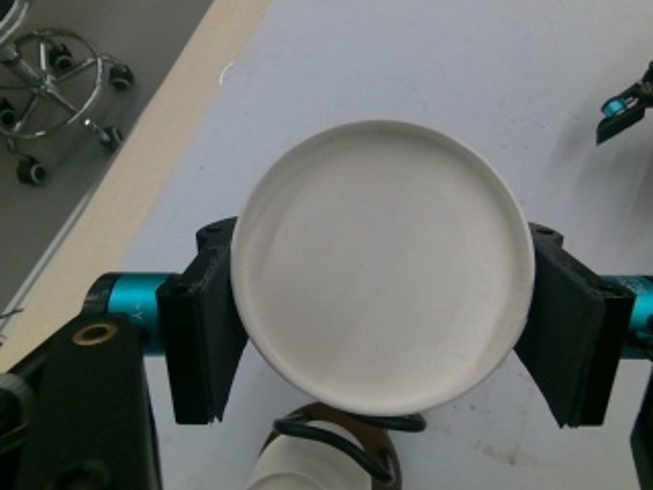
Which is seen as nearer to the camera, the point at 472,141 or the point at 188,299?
the point at 188,299

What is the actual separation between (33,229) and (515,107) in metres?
1.205

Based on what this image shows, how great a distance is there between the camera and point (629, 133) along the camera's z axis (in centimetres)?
39.9

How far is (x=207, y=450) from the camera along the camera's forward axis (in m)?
0.347

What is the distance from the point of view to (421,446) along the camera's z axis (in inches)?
13.15

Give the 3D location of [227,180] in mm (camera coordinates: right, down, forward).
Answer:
(-92, -60, 417)

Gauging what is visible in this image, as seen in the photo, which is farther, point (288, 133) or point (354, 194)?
point (288, 133)

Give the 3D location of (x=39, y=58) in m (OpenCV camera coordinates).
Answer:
(-0.797, -0.520, 1.237)

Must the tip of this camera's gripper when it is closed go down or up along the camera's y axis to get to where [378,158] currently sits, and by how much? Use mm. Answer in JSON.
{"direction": "up", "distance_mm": 26}

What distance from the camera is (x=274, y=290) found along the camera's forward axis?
9.0 cm

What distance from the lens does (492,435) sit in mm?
332

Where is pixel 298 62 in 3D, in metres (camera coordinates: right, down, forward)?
(-0.028, -0.186, 0.451)

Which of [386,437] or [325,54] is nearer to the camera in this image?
[386,437]

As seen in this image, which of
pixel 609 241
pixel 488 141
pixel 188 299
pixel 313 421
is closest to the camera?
pixel 188 299

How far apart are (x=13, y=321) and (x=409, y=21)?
1141 mm

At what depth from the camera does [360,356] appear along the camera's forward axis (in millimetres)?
87

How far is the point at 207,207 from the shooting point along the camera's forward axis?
41.1cm

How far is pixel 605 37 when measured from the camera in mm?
431

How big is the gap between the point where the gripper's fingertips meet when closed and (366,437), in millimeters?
255

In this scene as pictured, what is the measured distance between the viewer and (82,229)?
43.4 centimetres

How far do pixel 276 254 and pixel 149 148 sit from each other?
16.14 inches

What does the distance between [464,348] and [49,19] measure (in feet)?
5.500

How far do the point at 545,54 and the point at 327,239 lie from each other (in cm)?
44.4

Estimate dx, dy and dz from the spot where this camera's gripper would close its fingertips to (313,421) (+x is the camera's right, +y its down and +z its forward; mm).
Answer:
(-21, 121, 208)

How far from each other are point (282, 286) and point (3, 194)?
1412 mm

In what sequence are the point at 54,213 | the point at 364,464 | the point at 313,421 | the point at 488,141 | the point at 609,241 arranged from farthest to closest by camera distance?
the point at 54,213 > the point at 488,141 > the point at 609,241 > the point at 313,421 > the point at 364,464

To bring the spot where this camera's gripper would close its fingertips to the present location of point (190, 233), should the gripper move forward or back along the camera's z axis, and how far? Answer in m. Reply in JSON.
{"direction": "forward", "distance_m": 0.290}
